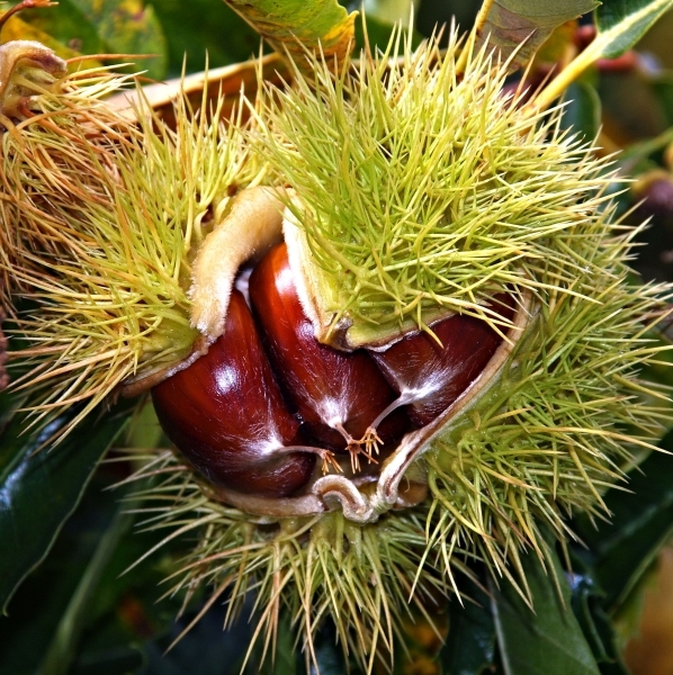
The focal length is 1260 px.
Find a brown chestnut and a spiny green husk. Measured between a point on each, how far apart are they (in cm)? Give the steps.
Brown chestnut: at (320, 368), depth ≈ 16.9 cm
Spiny green husk: at (427, 187), depth ≈ 16.0 cm
Gap across the image ≈ 2.7 cm
Depth gap = 16.9 − 16.0 = 0.9 cm
Straight-line distance = √(gap across the image² + depth gap²) = √(2.7² + 0.9²) = 2.8 cm
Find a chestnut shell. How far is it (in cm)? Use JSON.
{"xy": [235, 414], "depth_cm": 17.0}
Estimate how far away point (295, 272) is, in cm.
16.9
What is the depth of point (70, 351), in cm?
16.9
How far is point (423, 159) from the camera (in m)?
0.161
